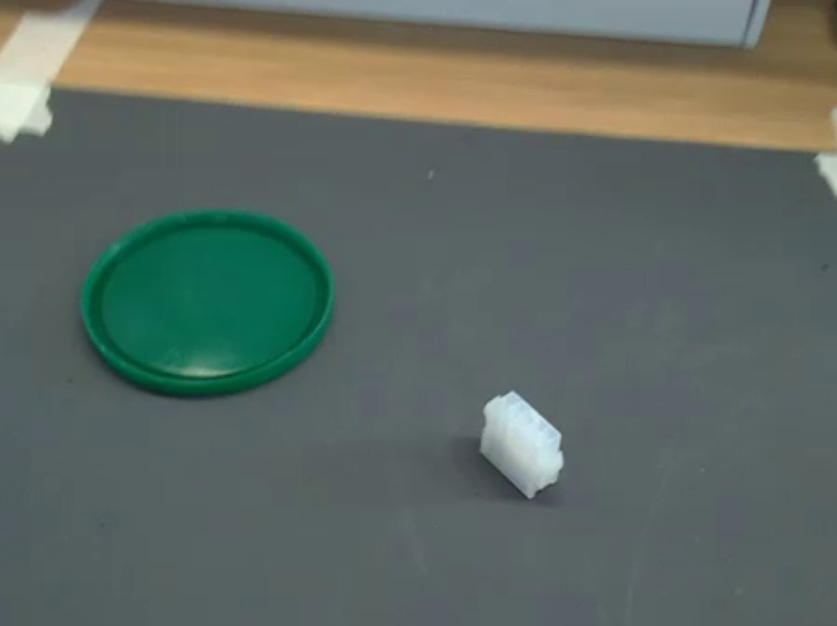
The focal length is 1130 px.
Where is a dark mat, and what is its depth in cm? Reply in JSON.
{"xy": [686, 617], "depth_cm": 33.1}
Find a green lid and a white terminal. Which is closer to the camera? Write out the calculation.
Green lid: pixel (205, 300), depth ≈ 40.3 cm
White terminal: pixel (522, 446), depth ≈ 35.1 cm
Compare the depths: 35.1 < 40.3
Closer to the camera: white terminal
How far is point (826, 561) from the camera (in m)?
0.34
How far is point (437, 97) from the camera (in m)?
0.48
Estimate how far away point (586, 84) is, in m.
0.49
